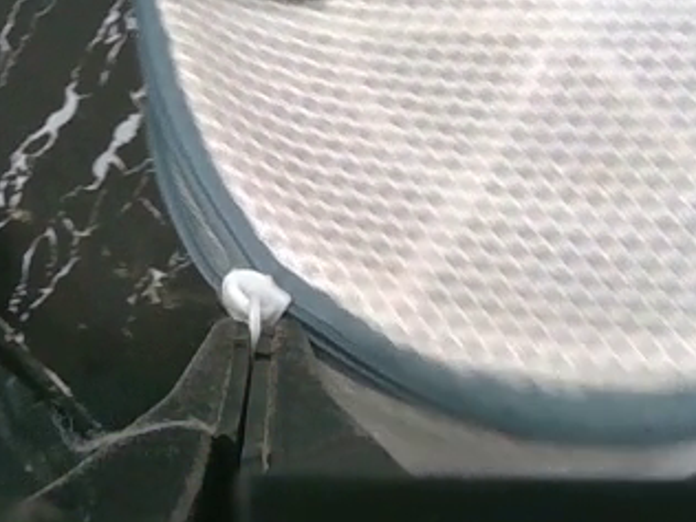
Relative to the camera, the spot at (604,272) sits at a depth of 0.15 meters.
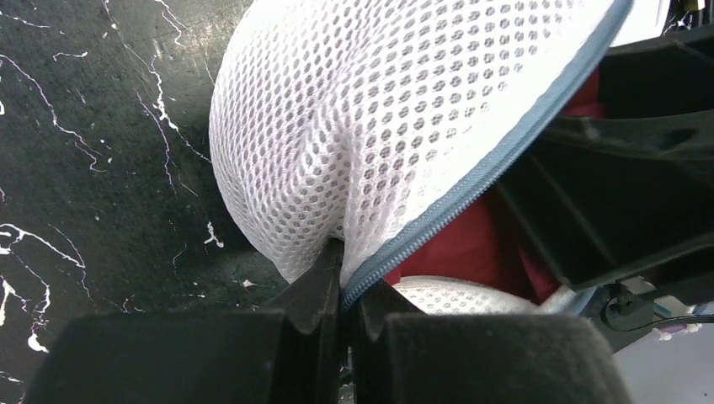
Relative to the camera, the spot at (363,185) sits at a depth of 0.09 meters.
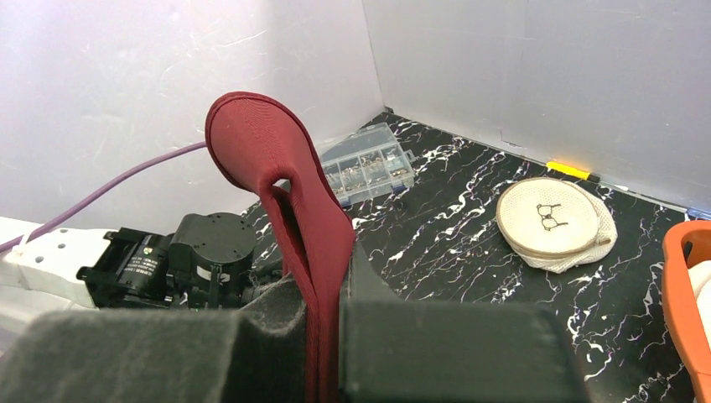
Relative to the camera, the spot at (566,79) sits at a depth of 0.64 meters.
